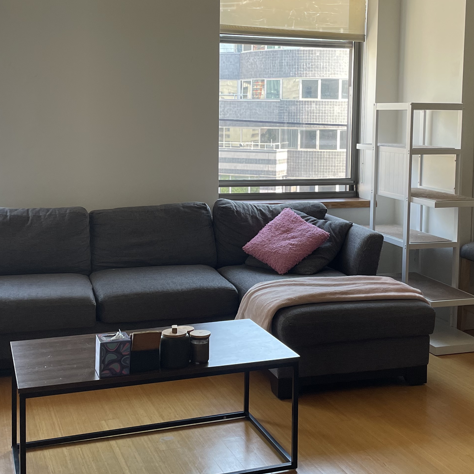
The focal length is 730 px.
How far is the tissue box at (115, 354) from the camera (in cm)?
260.9
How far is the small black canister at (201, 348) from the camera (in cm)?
273.4
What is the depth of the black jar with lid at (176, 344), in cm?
269.1
